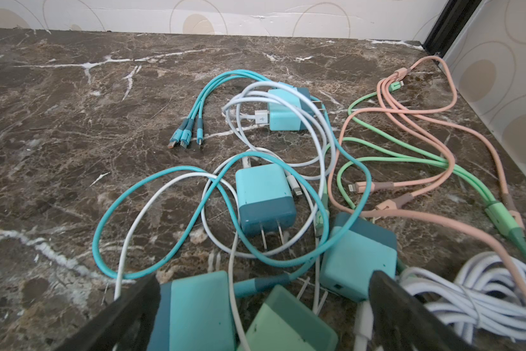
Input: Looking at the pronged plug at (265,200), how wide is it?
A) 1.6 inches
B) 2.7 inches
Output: A) 1.6 inches
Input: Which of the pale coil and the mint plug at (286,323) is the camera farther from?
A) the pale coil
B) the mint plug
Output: A) the pale coil
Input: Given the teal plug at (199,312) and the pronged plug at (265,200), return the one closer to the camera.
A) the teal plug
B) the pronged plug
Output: A) the teal plug
